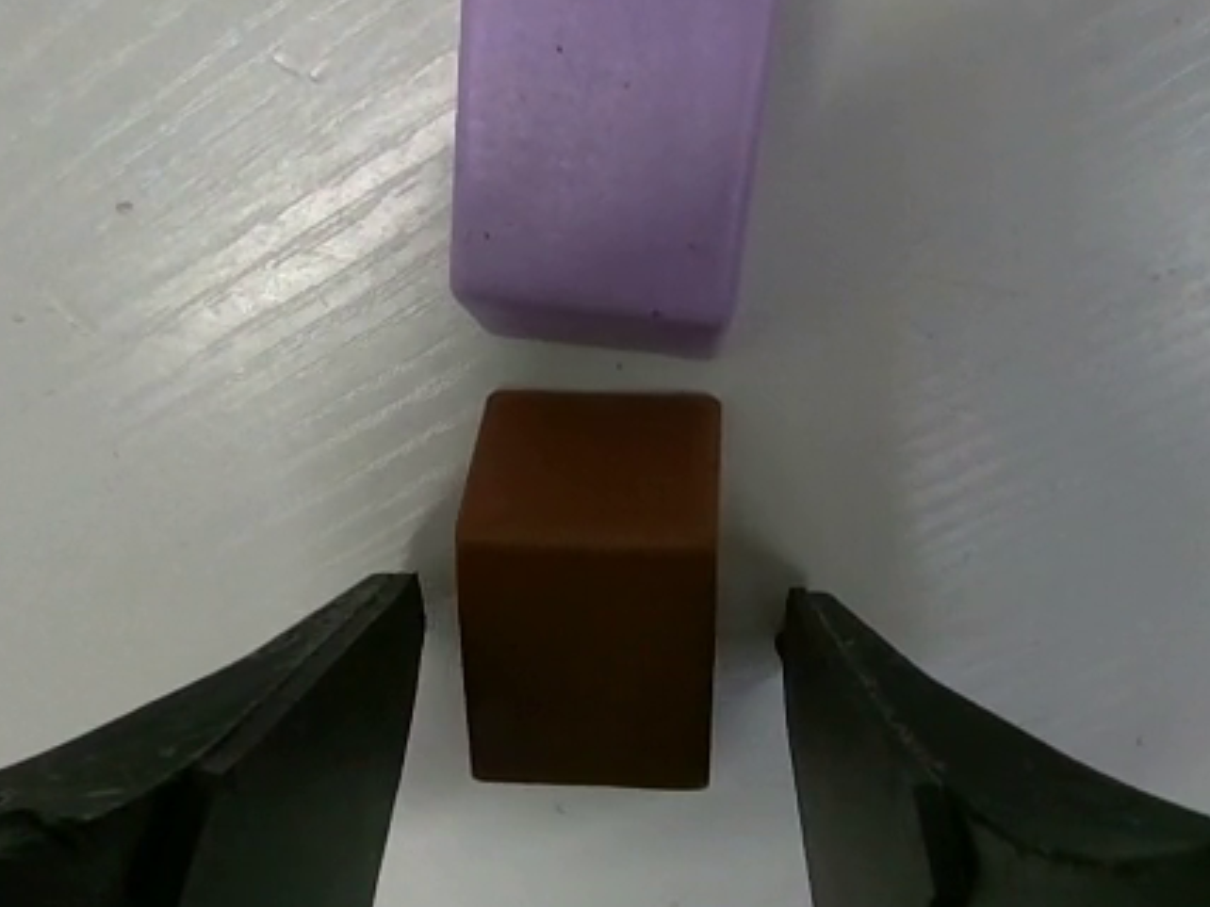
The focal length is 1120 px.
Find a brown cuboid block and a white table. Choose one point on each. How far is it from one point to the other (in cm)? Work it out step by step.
Brown cuboid block: pixel (592, 538), depth ≈ 12.1 cm
White table: pixel (1205, 306), depth ≈ 13.3 cm
Offset across the image ≈ 7.8 cm
Depth offset = 13.3 − 12.1 = 1.2 cm
Total distance = √(offset across the image² + depth offset²) = √(7.8² + 1.2²) = 7.9 cm
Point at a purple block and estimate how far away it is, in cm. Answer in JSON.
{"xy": [612, 108], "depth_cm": 10.5}
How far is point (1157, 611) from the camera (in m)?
0.149
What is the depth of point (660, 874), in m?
0.170
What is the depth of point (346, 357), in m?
0.142
